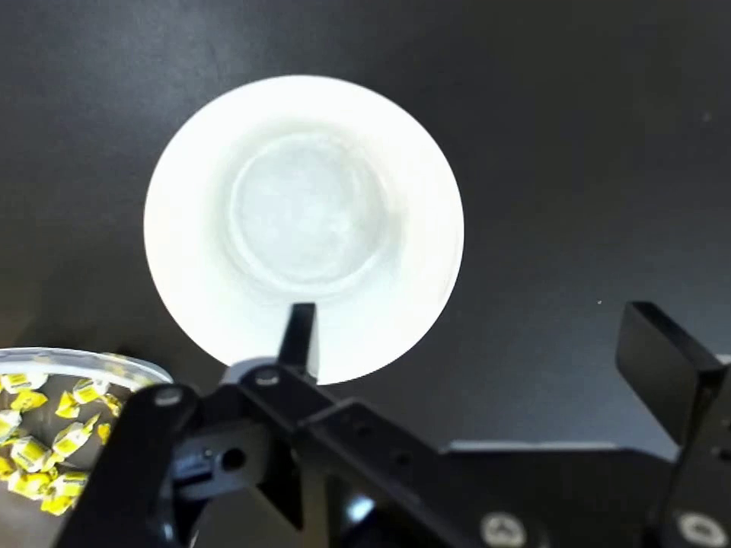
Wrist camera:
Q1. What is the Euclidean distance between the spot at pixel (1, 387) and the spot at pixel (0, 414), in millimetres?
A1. 20 millimetres

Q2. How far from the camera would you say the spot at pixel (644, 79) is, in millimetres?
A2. 352 millimetres

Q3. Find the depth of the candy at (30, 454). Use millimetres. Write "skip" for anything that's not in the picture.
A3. 393 millimetres

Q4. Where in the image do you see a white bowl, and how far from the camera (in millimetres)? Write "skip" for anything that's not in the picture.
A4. (308, 209), 357 millimetres

